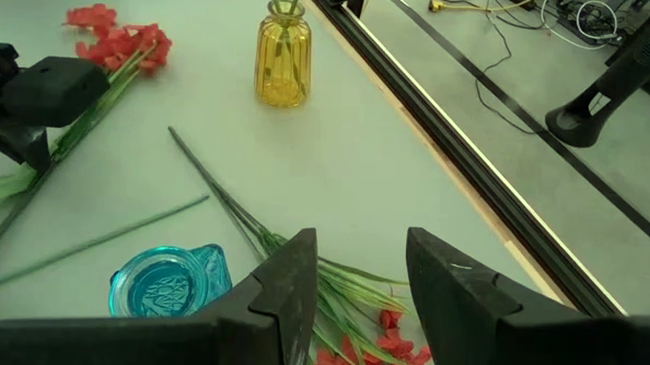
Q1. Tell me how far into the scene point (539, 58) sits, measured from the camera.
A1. 2331 mm.

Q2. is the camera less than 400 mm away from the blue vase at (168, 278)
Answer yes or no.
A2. Yes.

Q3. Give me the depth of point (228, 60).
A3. 462 mm.

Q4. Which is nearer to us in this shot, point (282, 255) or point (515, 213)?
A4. Point (282, 255).

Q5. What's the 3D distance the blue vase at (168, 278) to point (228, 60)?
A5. 350 mm.

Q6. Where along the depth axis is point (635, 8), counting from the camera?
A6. 2734 mm.

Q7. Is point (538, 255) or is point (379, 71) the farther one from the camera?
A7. Point (379, 71).

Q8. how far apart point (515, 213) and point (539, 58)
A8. 2458 mm.

